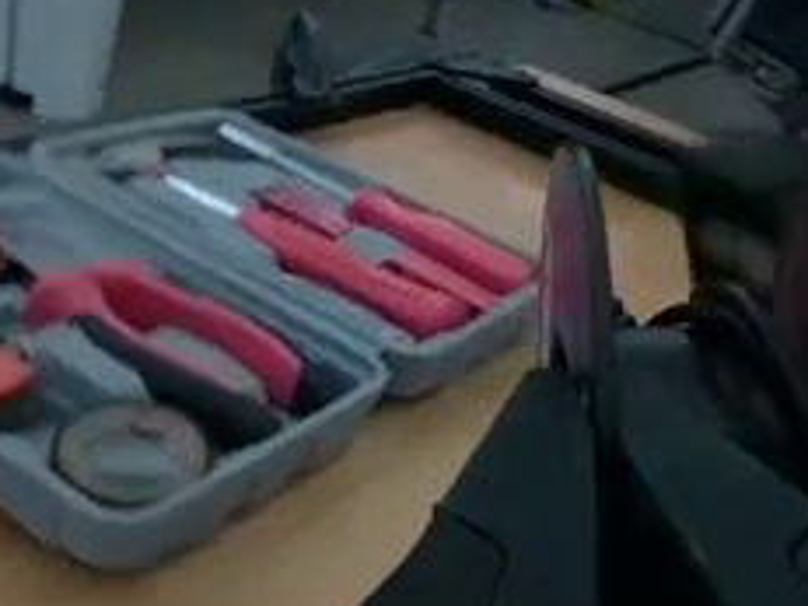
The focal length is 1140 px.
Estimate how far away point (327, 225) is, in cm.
48.0
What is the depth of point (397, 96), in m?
0.694
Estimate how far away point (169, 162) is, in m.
0.489
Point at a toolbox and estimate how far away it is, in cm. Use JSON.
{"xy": [239, 166], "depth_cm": 50.8}
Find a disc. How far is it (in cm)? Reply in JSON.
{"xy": [131, 450], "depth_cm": 31.2}
